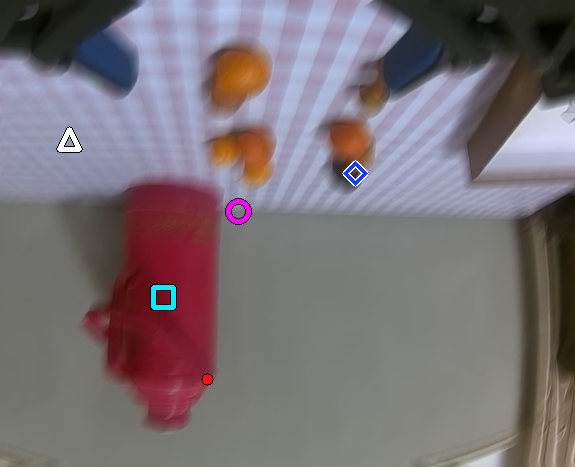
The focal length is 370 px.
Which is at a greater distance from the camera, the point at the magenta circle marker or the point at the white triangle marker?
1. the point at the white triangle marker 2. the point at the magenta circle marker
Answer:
2.
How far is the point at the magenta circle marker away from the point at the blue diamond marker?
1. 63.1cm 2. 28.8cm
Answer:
2.
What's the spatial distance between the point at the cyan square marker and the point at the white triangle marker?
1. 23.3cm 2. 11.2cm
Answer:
1.
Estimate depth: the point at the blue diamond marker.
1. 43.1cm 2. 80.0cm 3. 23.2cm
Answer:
1.
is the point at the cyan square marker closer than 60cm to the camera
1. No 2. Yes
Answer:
2.
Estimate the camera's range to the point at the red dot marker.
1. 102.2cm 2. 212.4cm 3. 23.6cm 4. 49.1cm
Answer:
4.
